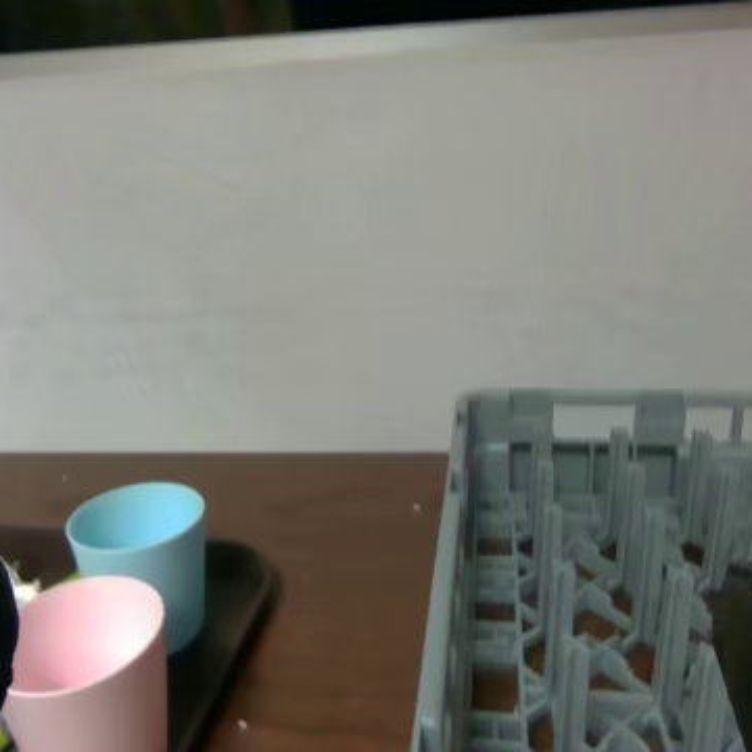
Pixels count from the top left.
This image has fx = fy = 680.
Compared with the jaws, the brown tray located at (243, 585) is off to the left.
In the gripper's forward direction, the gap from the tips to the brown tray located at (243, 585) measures 287 millimeters.
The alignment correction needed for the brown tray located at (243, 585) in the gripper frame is 91 millimeters left and 252 millimeters down.
